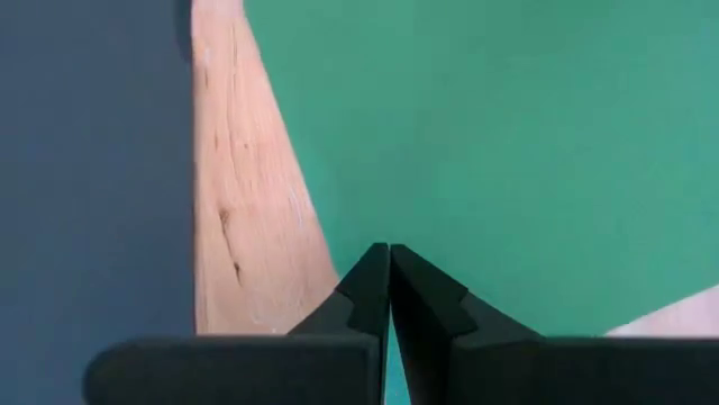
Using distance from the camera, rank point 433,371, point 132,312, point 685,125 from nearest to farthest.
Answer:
point 433,371 → point 132,312 → point 685,125

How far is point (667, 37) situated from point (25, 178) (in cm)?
24.5

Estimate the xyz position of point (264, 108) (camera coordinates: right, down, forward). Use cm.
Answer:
(-3.4, -3.4, 13.0)

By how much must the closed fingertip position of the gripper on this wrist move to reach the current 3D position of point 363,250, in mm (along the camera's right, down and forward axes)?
(-9, -2, 16)

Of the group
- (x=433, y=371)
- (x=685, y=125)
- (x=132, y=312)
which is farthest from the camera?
(x=685, y=125)

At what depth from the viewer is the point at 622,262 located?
131mm

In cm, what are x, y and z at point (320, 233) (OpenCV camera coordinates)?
(-1.3, 1.0, 12.5)

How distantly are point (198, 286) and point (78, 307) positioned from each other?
3.8 centimetres

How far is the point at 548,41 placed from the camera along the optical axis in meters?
0.14

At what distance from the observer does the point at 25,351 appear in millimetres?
113

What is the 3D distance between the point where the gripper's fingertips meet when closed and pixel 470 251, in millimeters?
34

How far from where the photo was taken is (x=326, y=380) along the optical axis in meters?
0.04

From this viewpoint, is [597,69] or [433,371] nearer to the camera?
[433,371]

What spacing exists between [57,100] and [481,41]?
6.11 inches

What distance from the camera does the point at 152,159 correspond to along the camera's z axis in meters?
0.12

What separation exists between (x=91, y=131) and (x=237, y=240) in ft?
0.21

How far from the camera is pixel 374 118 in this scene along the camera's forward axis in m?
0.13

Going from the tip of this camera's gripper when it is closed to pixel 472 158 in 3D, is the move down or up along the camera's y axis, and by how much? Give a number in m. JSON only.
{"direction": "up", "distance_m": 0.035}

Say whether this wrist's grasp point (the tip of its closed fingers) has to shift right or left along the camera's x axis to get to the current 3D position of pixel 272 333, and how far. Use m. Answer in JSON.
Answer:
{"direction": "left", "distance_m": 0.039}

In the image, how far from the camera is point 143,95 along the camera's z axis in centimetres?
12.8

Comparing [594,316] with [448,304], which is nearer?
[448,304]

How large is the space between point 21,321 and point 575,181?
0.19 m

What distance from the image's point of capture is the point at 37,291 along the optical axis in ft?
0.38

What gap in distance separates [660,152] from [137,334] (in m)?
0.20

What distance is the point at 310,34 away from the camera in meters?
0.14

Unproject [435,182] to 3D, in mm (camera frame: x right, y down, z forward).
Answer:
(27, -7, 131)
